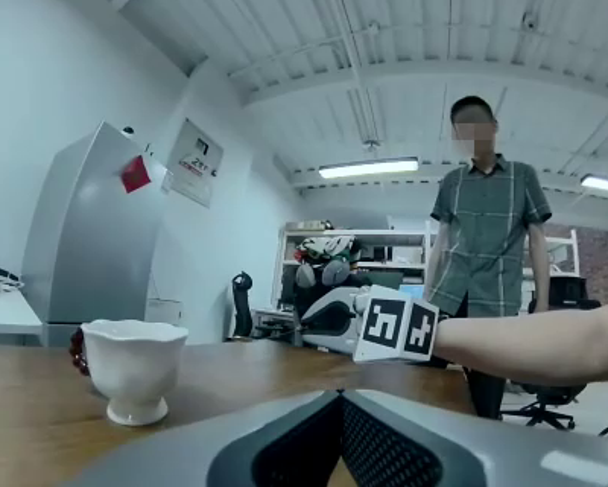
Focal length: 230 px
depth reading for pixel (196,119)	1.72 m
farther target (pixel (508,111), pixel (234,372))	Pixel (508,111)
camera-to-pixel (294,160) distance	3.18 m
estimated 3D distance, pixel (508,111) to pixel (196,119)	2.74 m
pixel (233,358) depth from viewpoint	0.44 m
